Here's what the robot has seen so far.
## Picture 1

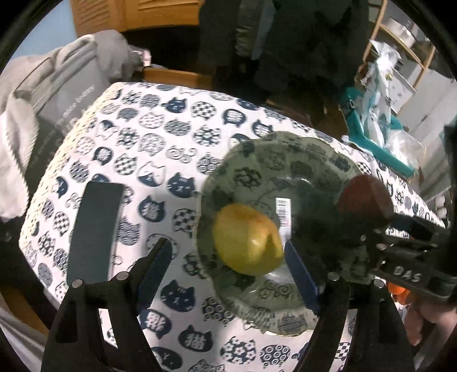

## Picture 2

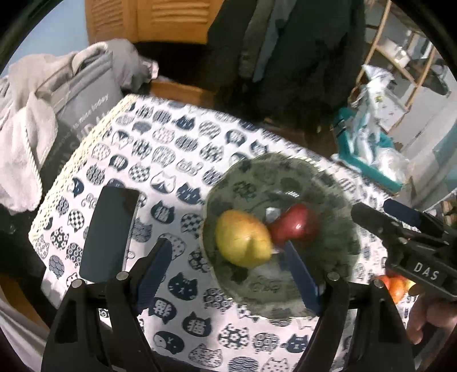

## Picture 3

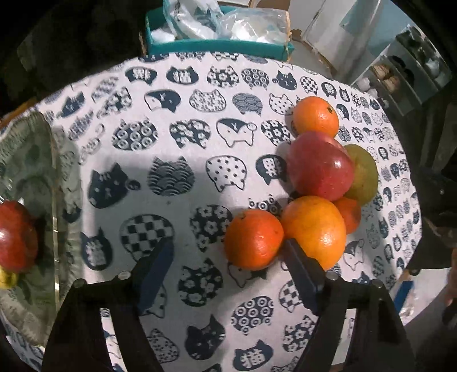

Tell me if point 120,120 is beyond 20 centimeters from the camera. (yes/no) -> No.
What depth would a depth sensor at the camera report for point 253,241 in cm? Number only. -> 10.9
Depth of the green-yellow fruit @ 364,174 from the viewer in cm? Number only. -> 15.0
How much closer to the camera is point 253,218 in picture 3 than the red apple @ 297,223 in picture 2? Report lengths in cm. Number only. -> 9.4
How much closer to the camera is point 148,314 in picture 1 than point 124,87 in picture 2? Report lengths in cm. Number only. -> 31.8
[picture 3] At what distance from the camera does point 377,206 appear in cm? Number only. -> 21.7
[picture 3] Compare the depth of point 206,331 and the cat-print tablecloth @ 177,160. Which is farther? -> cat-print tablecloth @ 177,160
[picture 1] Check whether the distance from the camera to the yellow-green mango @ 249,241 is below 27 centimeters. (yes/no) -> Yes.
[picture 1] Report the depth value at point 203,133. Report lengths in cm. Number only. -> 25.8
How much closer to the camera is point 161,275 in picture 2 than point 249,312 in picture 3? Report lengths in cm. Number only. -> 3.7
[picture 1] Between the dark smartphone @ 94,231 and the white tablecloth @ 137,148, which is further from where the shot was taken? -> white tablecloth
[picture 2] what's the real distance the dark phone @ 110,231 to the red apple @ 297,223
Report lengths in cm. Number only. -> 26.2
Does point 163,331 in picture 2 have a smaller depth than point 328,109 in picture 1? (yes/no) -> Yes.
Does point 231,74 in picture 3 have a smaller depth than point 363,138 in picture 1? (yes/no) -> Yes.
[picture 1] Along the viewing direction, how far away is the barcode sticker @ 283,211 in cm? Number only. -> 22.9
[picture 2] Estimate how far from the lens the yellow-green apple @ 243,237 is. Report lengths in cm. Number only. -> 19.1
